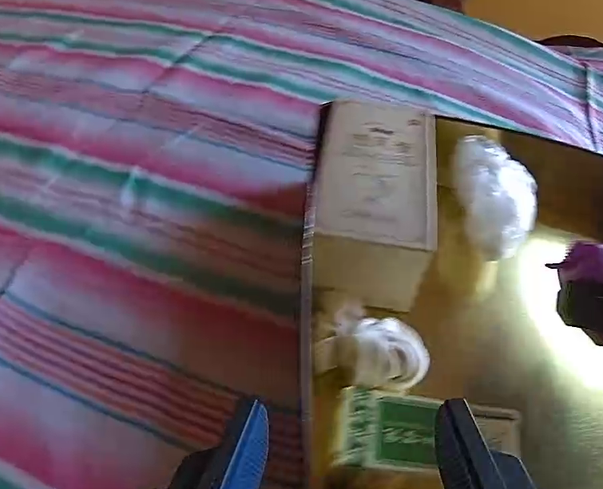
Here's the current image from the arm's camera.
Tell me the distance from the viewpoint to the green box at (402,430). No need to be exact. Close to 0.17m.
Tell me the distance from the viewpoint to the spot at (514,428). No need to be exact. Close to 0.17m.
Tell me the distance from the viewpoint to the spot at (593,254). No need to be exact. Close to 0.17m.
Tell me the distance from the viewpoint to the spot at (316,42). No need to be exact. Close to 0.41m.
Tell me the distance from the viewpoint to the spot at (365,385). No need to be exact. Close to 0.19m.
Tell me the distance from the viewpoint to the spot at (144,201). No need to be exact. Close to 0.27m.
